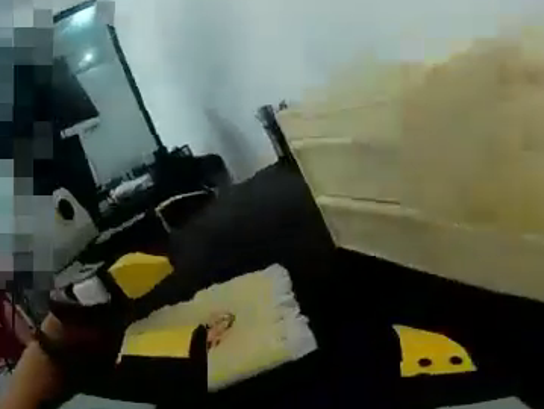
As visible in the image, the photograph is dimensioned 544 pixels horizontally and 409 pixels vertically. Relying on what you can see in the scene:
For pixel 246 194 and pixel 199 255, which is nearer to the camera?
pixel 199 255

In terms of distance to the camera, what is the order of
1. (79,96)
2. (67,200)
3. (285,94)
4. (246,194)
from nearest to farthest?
1. (67,200)
2. (246,194)
3. (285,94)
4. (79,96)

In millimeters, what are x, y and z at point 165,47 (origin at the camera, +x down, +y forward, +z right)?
(-705, 1286, -502)

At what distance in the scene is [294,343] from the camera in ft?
0.690

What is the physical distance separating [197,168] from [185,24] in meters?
0.601

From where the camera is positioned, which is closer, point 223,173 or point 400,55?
point 400,55

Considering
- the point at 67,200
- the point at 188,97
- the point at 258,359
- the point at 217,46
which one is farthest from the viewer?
the point at 188,97

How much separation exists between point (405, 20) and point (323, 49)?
206mm

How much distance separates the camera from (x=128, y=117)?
226.4 cm

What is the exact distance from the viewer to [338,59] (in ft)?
1.820

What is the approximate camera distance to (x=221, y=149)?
4.428ft

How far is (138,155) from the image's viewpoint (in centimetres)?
237.1

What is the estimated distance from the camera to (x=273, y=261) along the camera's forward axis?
0.346 meters

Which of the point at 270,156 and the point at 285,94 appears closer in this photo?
the point at 285,94

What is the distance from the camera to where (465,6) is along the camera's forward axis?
302 mm

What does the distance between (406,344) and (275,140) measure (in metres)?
0.646

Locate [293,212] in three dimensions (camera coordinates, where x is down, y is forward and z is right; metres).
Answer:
(0.012, 0.442, 0.029)

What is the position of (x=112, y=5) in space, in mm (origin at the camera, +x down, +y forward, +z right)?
(-1377, 1749, -1176)

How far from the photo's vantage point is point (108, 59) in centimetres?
208.5

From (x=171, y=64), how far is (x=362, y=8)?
44.02 inches

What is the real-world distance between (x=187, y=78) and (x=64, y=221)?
3.887 ft

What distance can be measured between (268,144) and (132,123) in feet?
5.786

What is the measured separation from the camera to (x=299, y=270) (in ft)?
1.010
